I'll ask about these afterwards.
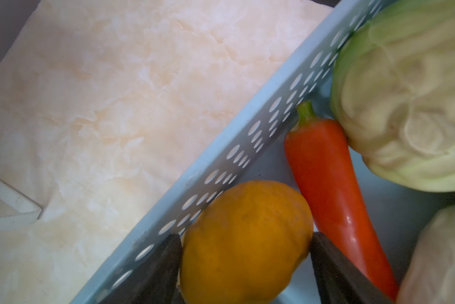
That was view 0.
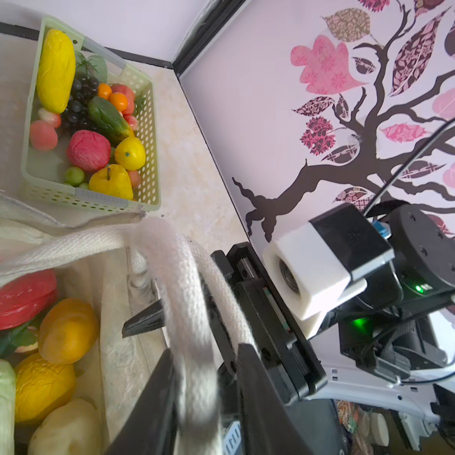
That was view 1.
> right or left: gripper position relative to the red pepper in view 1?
Right
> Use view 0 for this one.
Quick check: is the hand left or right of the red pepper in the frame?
Left
